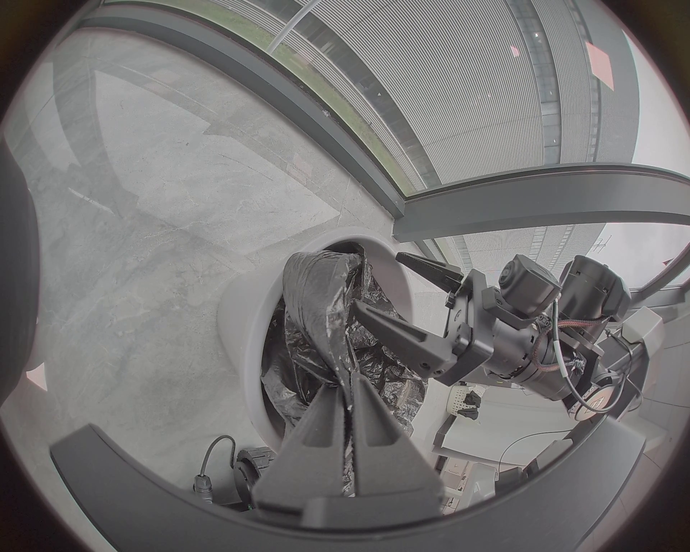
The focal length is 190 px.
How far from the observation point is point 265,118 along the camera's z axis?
322mm

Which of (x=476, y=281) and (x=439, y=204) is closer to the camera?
(x=476, y=281)

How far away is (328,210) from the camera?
1.512ft

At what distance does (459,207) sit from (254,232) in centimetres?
60.2

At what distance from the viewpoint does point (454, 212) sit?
54.4cm

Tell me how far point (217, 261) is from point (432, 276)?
321mm

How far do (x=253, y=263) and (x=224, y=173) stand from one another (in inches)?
7.03

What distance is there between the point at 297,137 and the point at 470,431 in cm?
259.2

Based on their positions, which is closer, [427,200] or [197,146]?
[197,146]

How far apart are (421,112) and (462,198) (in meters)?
0.307

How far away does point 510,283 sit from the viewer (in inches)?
4.00

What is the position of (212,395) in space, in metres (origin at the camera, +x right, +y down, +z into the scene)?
(-0.229, 0.204, 0.246)

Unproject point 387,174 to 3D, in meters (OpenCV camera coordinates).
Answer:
(0.150, -0.359, 0.595)

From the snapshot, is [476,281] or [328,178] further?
[328,178]

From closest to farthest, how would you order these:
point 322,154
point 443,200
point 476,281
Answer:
1. point 476,281
2. point 322,154
3. point 443,200

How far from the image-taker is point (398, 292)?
238 mm

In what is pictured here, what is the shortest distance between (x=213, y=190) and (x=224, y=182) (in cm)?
2.7

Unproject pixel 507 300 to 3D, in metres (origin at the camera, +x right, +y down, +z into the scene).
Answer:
(0.114, 0.016, 0.105)

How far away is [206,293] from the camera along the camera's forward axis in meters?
0.259

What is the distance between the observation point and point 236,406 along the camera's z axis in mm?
273

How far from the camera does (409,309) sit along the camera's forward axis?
0.237 meters

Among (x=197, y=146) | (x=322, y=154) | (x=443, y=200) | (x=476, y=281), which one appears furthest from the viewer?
(x=443, y=200)

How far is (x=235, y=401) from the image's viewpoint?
0.899ft
